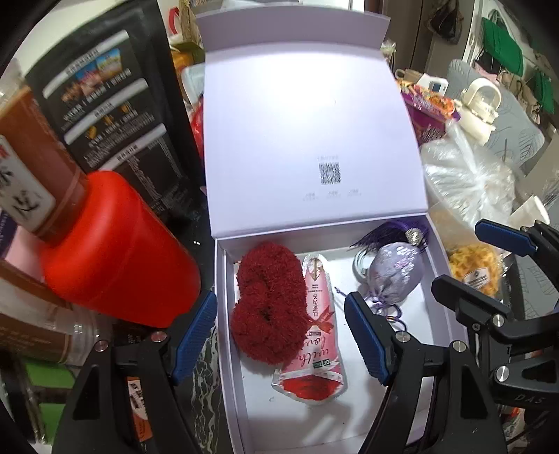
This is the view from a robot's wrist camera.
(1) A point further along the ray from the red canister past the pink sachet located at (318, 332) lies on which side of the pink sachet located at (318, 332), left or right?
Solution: right
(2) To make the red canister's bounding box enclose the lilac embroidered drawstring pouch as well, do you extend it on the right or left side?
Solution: right
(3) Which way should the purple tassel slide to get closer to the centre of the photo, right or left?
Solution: left
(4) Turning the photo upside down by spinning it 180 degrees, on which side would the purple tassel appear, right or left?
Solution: left
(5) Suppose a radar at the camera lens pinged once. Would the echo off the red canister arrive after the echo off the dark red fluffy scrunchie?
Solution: no
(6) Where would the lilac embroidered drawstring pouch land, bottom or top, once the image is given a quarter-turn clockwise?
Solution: bottom
